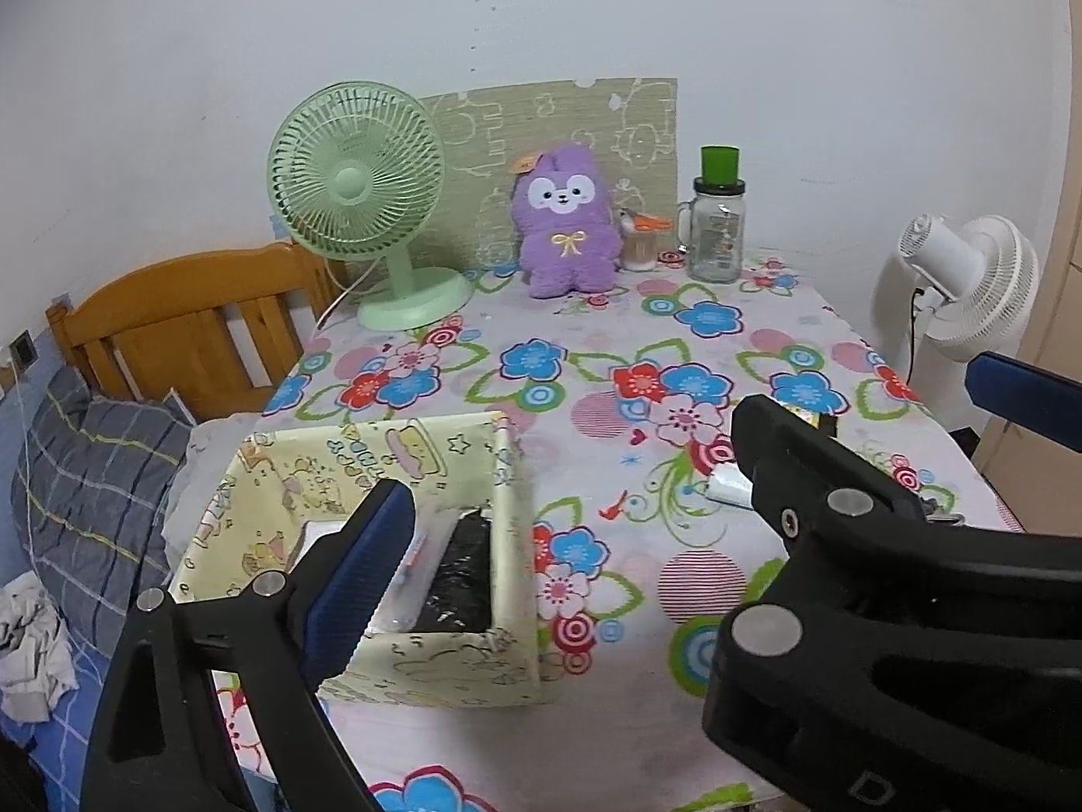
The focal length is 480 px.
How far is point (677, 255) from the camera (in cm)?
75.8
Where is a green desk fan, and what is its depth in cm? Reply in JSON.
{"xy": [355, 163], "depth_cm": 44.3}
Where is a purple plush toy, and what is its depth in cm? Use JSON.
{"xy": [571, 240], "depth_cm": 62.4}
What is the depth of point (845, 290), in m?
0.865
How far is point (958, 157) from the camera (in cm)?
72.8
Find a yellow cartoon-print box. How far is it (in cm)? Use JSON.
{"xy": [285, 479], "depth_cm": 29.1}
